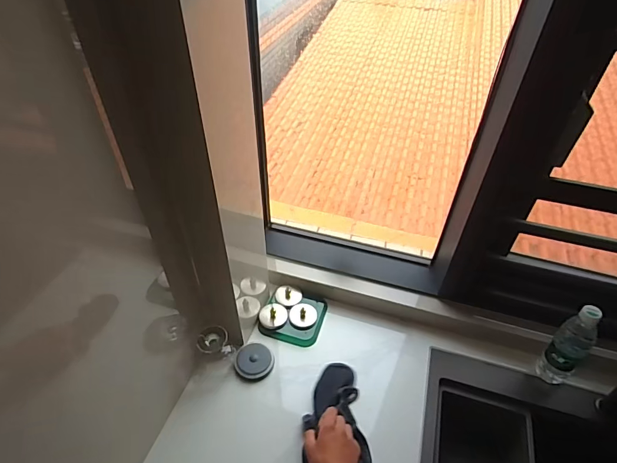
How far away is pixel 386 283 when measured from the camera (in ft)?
3.332

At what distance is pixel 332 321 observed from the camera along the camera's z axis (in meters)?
0.976

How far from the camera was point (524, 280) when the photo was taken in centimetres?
91.9

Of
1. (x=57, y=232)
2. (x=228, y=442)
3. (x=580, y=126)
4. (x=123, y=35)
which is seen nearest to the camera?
(x=123, y=35)

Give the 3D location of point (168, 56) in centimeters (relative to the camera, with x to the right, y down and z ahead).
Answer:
(-16.8, -20.9, 46.7)

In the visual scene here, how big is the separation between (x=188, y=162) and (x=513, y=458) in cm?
85.1

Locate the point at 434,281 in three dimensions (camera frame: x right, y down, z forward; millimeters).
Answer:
(306, 121, 949)

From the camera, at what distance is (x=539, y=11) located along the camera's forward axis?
0.545 m

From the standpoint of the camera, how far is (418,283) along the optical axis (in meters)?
0.973

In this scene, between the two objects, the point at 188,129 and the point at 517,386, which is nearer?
the point at 188,129

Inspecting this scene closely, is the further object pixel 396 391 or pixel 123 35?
pixel 396 391

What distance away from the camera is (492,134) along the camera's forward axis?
68.5 centimetres

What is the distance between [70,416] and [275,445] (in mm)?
387

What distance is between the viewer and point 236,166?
722mm

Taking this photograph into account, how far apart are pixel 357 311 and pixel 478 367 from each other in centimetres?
30.4

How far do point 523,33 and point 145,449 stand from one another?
3.211 feet

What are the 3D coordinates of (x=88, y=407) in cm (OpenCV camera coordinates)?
(-42.3, 33.9, 74.9)

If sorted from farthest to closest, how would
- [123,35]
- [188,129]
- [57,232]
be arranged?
[57,232] > [188,129] > [123,35]

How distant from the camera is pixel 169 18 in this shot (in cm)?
43.7

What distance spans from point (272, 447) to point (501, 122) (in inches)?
28.55

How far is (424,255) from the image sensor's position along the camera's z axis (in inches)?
41.35

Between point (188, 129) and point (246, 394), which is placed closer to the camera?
point (188, 129)

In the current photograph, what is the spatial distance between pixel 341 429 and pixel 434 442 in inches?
8.16
